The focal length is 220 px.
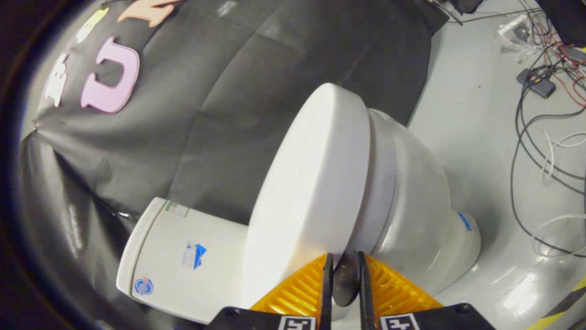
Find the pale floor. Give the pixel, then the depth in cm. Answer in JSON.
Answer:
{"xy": [482, 117], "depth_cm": 42.7}

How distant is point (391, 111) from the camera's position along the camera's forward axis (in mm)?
701

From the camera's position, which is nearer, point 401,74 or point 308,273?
point 308,273

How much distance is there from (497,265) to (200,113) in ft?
3.011

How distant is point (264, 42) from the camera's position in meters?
0.578

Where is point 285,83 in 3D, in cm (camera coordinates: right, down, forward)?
(-3.5, -28.3, 63.2)

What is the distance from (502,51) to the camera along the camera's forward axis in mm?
363

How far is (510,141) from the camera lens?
329 millimetres

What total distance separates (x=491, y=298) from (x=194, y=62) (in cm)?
107.0

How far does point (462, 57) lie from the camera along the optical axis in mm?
538

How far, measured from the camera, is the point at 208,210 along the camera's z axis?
750mm

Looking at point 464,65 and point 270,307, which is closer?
point 270,307

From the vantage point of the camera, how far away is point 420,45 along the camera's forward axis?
655mm

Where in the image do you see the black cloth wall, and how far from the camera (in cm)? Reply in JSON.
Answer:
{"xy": [261, 56], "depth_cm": 59.4}

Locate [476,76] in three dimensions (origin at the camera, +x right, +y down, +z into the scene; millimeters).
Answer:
(561, -347, 468)

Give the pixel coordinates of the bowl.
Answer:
(422, 204)

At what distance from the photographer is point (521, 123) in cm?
30.1

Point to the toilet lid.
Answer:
(308, 190)

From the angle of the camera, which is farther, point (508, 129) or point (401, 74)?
point (401, 74)

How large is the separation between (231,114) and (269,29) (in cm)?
32.5

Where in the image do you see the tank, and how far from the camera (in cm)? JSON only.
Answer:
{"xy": [180, 257], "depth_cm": 39.6}

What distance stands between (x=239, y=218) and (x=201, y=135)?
1.172 ft
